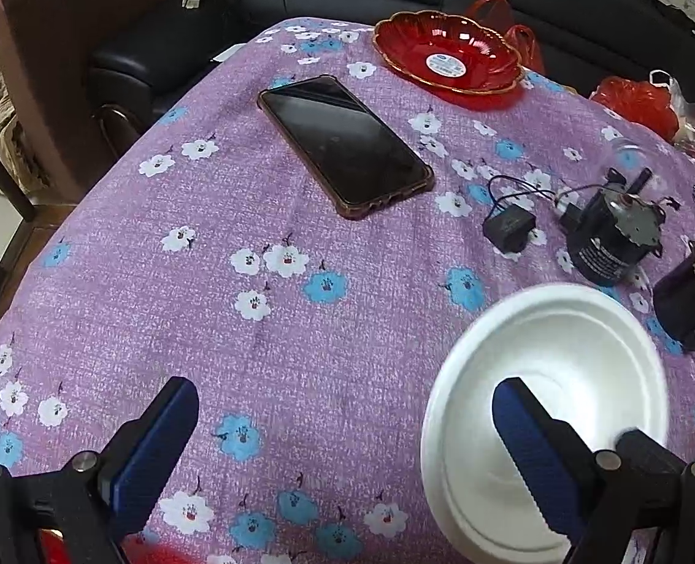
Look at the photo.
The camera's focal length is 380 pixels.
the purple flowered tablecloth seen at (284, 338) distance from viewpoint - 19.7 centimeters
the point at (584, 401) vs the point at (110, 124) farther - the point at (110, 124)
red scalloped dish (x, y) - (448, 51)
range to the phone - 26.8 centimeters
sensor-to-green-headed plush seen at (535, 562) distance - no green-headed plush visible
